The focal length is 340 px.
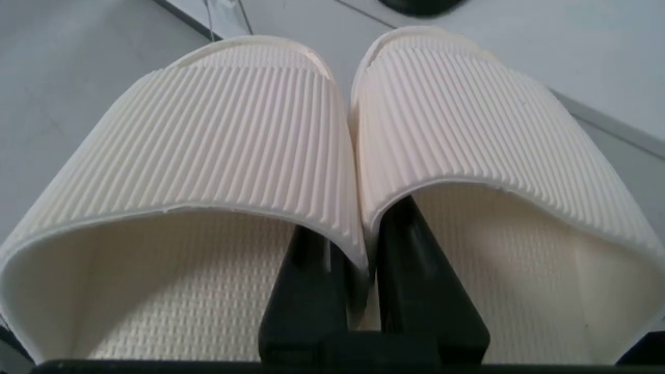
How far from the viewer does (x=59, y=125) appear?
1.400 meters

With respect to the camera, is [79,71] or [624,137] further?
[79,71]

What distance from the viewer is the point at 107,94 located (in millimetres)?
1430

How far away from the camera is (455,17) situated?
25.2 centimetres

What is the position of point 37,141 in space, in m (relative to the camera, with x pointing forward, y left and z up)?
(1.376, 1.205, 0.183)

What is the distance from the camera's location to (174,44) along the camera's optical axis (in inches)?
58.83

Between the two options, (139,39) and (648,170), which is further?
(139,39)

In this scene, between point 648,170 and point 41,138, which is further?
point 41,138

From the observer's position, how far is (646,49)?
22.3cm

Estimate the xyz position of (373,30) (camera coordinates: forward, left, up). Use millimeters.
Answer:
(291, -37, 135)

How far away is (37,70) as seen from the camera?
61.31 inches

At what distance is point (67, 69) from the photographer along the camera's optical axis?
1.531 meters

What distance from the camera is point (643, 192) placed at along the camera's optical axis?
0.737 feet

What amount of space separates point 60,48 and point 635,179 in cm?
213.1

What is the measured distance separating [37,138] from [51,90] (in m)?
0.252

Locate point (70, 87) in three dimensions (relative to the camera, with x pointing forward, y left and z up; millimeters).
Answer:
(1479, 1153, 436)

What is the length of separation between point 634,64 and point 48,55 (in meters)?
2.129

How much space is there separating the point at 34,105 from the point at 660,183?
1.990 metres

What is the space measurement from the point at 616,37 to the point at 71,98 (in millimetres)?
1825

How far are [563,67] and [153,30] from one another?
1770 millimetres

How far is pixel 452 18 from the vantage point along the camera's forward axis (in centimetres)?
25.2
